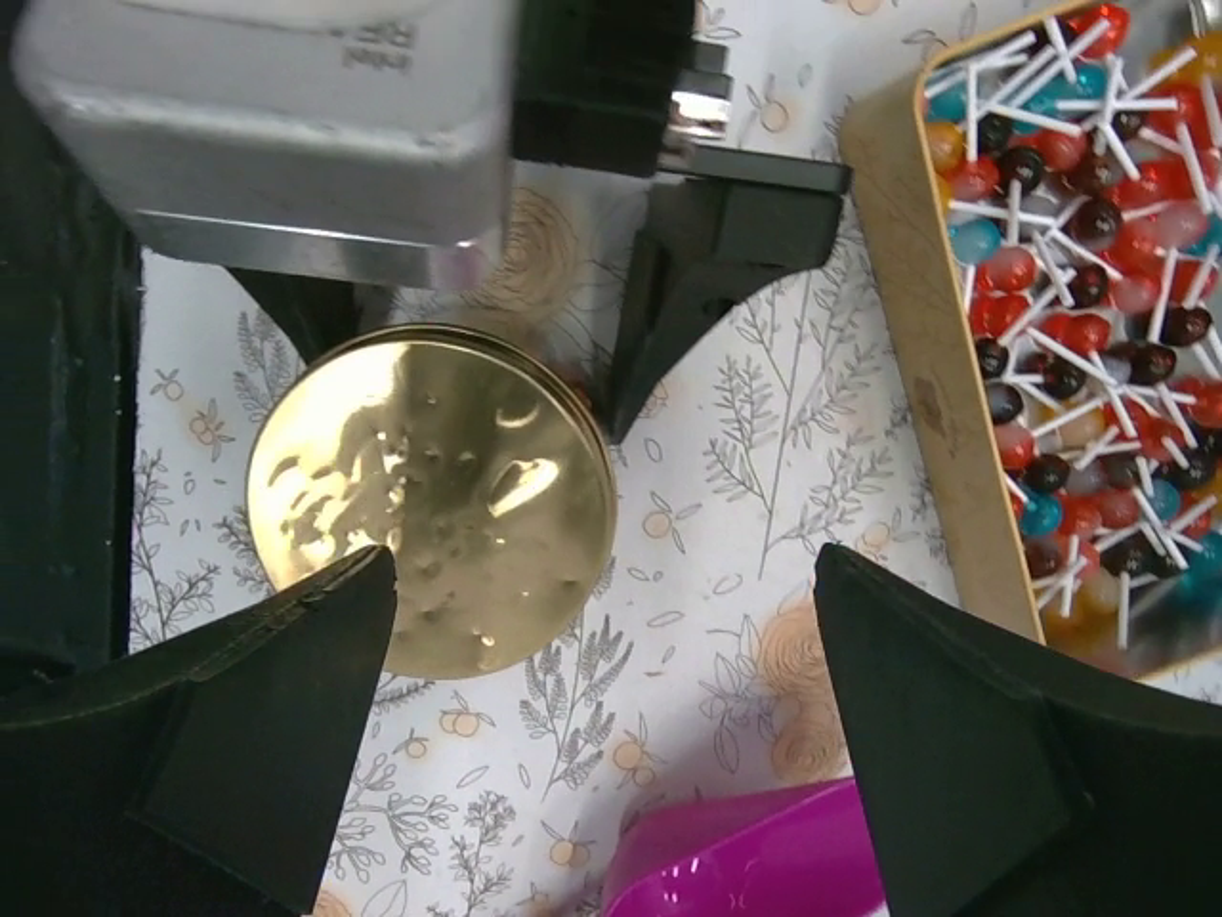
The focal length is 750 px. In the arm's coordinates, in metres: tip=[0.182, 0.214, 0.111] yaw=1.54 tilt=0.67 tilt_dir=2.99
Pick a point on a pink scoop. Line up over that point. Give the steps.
Pink scoop: at (783, 851)
Where the gripper would land: (597, 533)
Gap right in the picture ≈ 0.068 m
Gap up in the picture ≈ -0.134 m
Picture right, in the arm's axes = (cos(yaw), sin(yaw)) = (cos(1.54), sin(1.54)) = (0.031, 1.000)
Picture up, in the arm's axes = (-sin(yaw), cos(yaw)) = (-1.000, 0.031)
Move = gap right * picture right + gap up * picture up = 0.068 * (0.031, 1.000) + (-0.134) * (-1.000, 0.031) = (0.136, 0.064) m
New position = tip + move = (0.182, 0.214) + (0.136, 0.064) = (0.318, 0.278) m
Length of the move = sqrt(0.136^2 + 0.064^2) = 0.150 m
Lined up before the move (within 0.02 m)? 0.150 >= 0.02, so no
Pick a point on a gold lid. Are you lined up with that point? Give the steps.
Gold lid: at (430, 444)
Where the gripper would land: (597, 533)
Gap right in the picture ≈ -0.036 m
Gap up in the picture ≈ 0.021 m
Picture right, in the arm's axes = (cos(yaw), sin(yaw)) = (cos(1.54), sin(1.54)) = (0.031, 1.000)
Picture up, in the arm's axes = (-sin(yaw), cos(yaw)) = (-1.000, 0.031)
Move = gap right * picture right + gap up * picture up = -0.036 * (0.031, 1.000) + 0.021 * (-1.000, 0.031) = (-0.022, -0.035) m
New position = tip + move = (0.182, 0.214) + (-0.022, -0.035) = (0.160, 0.179) m
Length of the move = sqrt((-0.022)^2 + (-0.035)^2) = 0.041 m
Lined up (within 0.02 m)? 0.041 >= 0.02, so no
